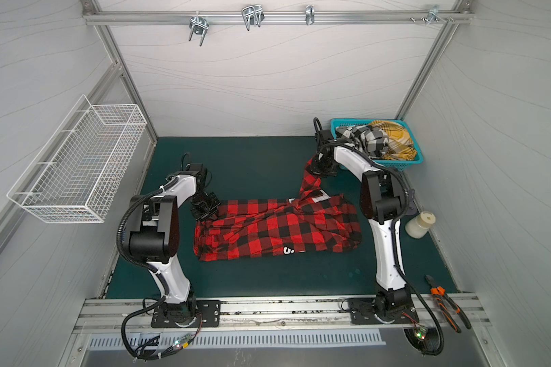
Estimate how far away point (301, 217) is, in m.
0.952
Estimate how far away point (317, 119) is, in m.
0.980
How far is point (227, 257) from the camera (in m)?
0.854
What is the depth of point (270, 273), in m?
0.841
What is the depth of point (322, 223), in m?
0.938
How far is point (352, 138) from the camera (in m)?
1.158
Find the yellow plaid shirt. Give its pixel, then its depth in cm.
(400, 146), 106.9 cm
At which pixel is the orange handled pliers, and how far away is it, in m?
(434, 289), 0.783 m
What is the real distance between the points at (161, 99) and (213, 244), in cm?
66.9
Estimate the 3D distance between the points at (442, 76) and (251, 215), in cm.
89.0
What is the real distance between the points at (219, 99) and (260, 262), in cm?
69.5
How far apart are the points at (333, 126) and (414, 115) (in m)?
0.360
